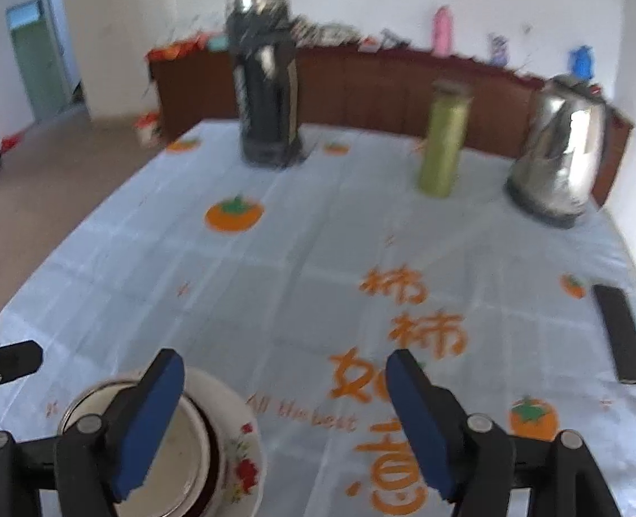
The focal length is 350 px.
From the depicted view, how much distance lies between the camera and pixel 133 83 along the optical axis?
283.8cm

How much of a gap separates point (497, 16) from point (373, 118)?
1.228 meters

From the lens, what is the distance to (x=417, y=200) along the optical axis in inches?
21.18

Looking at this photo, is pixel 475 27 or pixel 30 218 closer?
pixel 475 27

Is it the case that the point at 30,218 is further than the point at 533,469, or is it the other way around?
the point at 30,218

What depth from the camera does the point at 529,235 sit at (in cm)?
48.0

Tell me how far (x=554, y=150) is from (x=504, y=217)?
0.150m

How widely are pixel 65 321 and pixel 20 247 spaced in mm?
2228

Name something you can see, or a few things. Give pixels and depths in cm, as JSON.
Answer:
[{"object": "plate", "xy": [243, 467], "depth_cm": 21.8}]

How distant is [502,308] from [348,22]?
96.64 inches

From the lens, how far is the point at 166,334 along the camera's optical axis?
13.68 inches

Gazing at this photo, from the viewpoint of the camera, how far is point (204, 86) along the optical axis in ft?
7.549

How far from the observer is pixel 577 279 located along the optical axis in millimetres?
407

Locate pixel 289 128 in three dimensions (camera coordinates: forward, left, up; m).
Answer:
(0.565, 0.045, 0.224)

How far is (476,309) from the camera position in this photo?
375 millimetres

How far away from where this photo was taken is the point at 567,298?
1.258 feet

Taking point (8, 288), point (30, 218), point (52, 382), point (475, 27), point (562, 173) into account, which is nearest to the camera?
point (52, 382)

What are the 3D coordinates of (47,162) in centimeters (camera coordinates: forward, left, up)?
(277.5, 288.2, 107.5)
